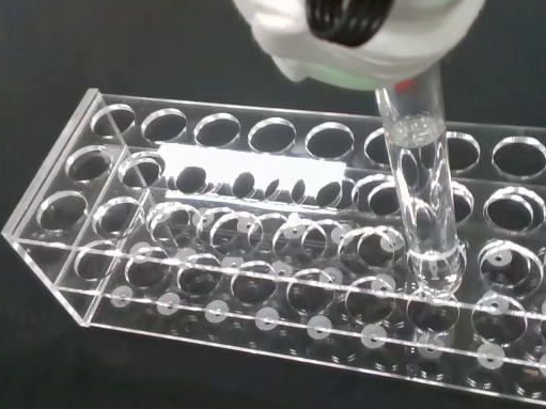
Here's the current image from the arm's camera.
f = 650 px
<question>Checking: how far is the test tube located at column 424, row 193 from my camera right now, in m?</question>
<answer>0.197 m</answer>
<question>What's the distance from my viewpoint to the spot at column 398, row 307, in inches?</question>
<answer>10.1 in</answer>
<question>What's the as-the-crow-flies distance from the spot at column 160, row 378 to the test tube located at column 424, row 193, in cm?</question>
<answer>14.7 cm</answer>
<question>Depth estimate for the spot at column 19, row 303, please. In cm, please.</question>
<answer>31.5 cm</answer>
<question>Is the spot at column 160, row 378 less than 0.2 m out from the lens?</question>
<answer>no</answer>
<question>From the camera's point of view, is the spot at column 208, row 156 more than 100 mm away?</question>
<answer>yes</answer>
